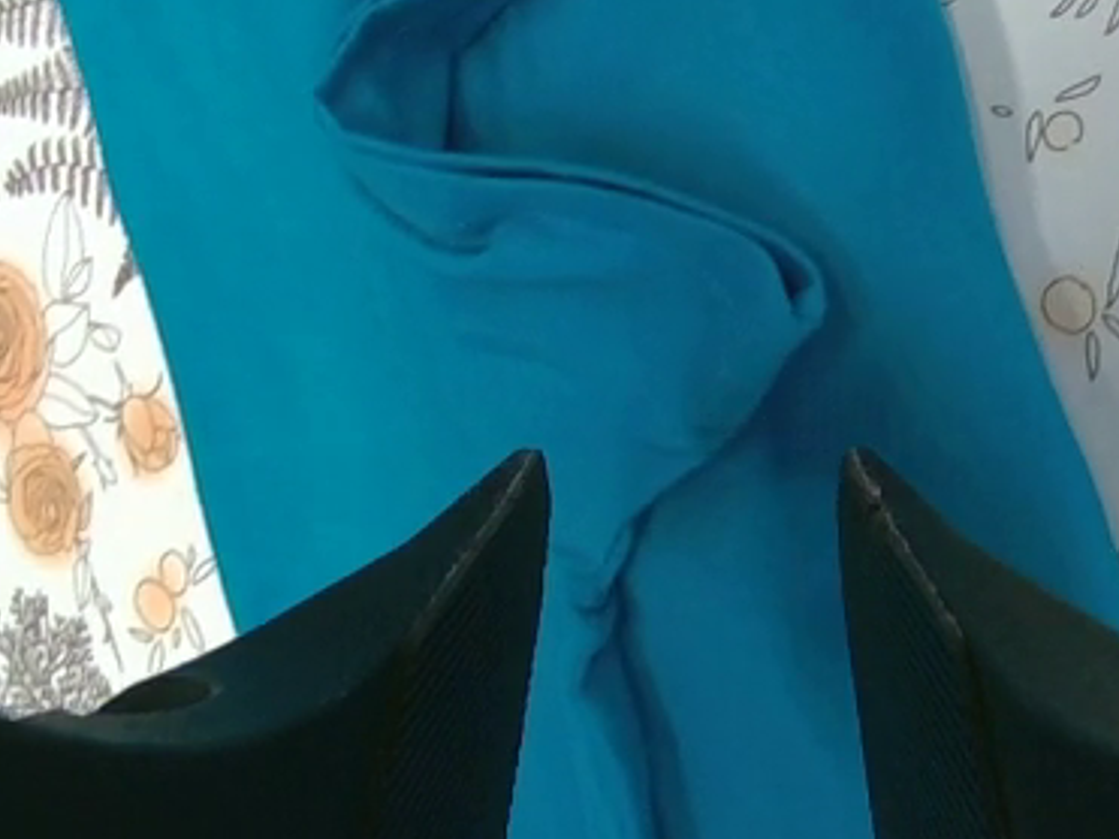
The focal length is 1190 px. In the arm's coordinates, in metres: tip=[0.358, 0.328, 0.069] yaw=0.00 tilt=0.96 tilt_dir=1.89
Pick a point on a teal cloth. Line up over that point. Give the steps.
Teal cloth: at (523, 70)
Spot straight below the gripper: (787, 454)
Error right in the image ≈ -0.047 m
Error up in the image ≈ 0.062 m
Image right, in the arm's axes = (cos(yaw), sin(yaw)) = (cos(0.00), sin(0.00)) = (1.000, 0.000)
Image up, in the arm's axes = (-sin(yaw), cos(yaw)) = (0.000, 1.000)
Move = error right × image right + error up × image up = -0.047 × (1.000, 0.000) + 0.062 × (0.000, 1.000) = (-0.047, 0.062) m
New position = tip + move = (0.358, 0.328) + (-0.047, 0.062) = (0.311, 0.390) m
Length of the move = √((-0.047)² + 0.062²) = 0.078 m
Lined up to begin with (within 0.02 m)? 0.078 ≥ 0.02, so no
